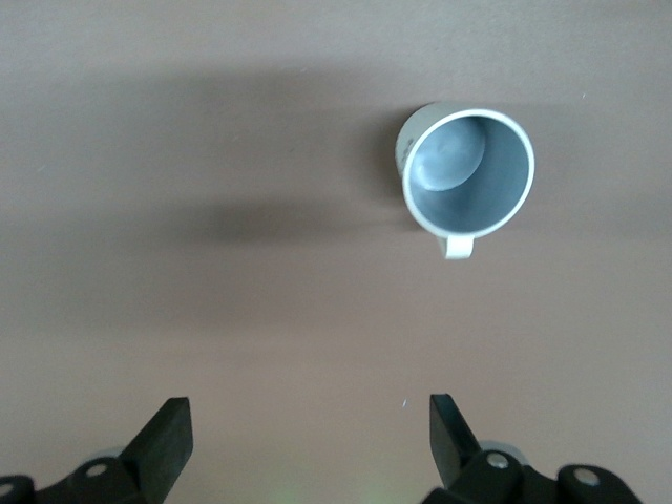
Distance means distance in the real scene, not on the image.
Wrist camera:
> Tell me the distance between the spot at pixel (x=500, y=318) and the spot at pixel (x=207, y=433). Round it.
0.38 metres
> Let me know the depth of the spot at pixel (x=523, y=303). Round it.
0.40 metres or so.
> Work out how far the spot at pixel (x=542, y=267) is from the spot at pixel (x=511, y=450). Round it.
Approximately 0.25 metres.
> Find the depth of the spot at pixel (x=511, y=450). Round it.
Its depth is about 0.49 metres.
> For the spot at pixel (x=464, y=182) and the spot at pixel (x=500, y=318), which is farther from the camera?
I'd go with the spot at pixel (x=500, y=318).
